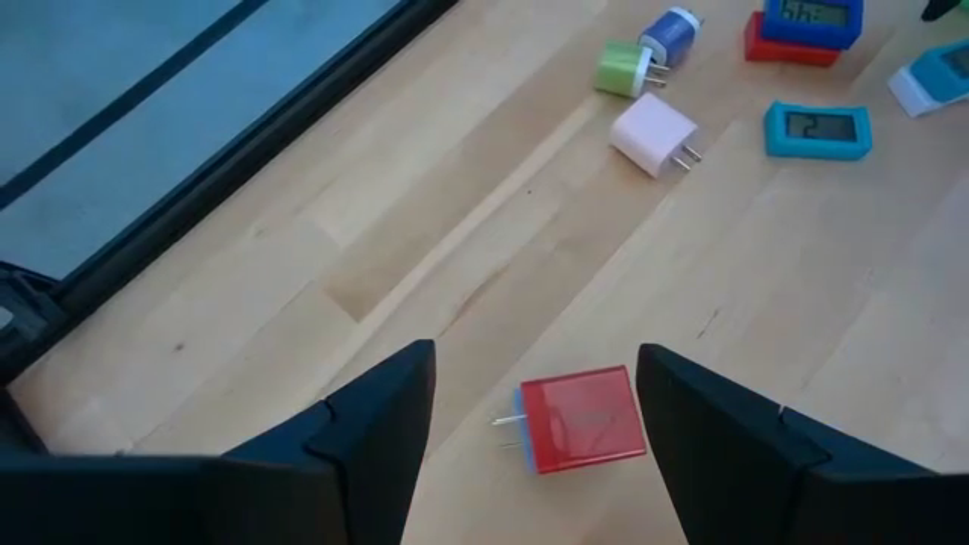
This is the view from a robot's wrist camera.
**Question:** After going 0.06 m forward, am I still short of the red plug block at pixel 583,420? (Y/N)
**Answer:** Y

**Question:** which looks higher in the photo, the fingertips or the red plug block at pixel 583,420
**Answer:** The fingertips

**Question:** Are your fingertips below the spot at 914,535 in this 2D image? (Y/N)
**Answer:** N

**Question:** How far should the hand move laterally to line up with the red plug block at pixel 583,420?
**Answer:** Right: 1.4 in

